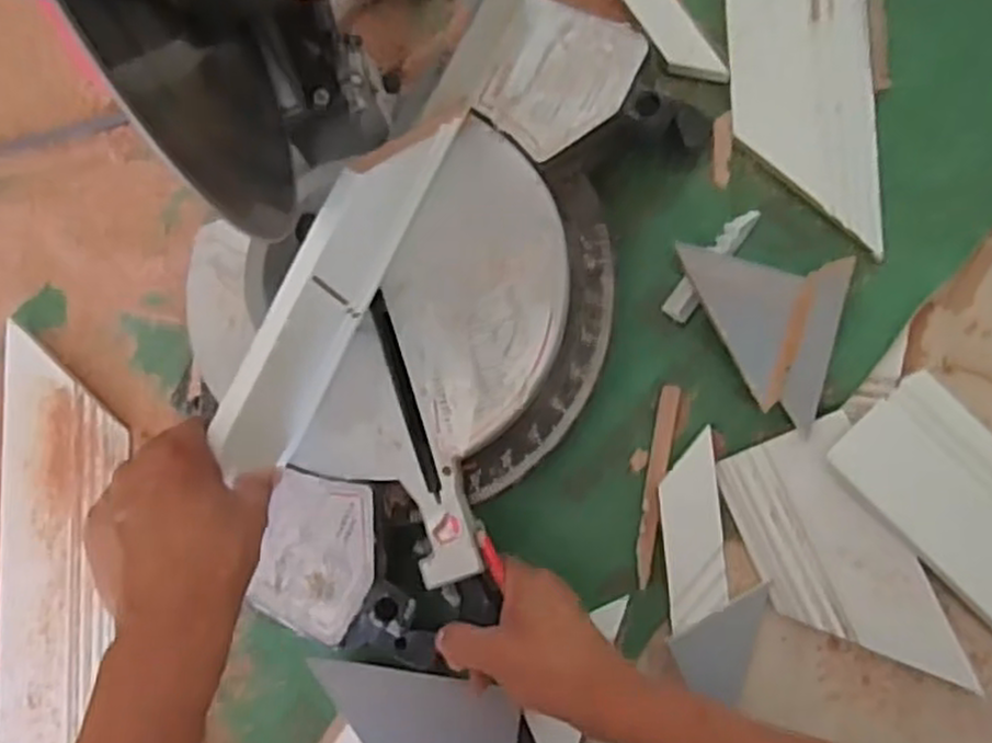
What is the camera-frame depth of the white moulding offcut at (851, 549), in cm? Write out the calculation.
Edges: (836, 411), (978, 694)
Physical size across the view ≈ 21.5 cm
Size in pixels = sqrt((978 - 836)^2 + (694 - 411)^2) = 317 px
Focal length ≈ 810 px
Depth = focal length * physical size / size in pixels = 810 * 21.5 / 317 = 54.9 cm
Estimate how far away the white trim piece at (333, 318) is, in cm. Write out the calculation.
Edges: (403, 149), (234, 478)
Physical size across the view ≈ 22.6 cm
Size in pixels = sqrt((403 - 234)^2 + (478 - 149)^2) = 370 px
Depth = focal length * physical size / size in pixels = 810 * 22.6 / 370 = 49.5 cm
